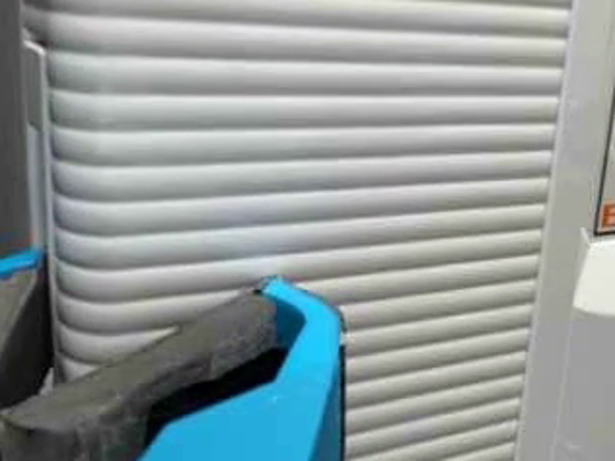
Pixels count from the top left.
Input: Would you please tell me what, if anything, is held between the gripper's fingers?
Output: Nothing that can be seen.
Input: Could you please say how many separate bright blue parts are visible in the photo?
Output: There are two separate bright blue parts visible.
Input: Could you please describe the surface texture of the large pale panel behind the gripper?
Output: It has rounded horizontal ridges running across it.
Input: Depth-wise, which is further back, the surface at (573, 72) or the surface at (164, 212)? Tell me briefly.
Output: The surface at (573, 72) is the farther one.
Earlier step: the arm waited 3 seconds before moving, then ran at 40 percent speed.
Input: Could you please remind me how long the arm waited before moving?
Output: 3 seconds
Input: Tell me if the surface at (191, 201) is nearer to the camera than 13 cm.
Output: no
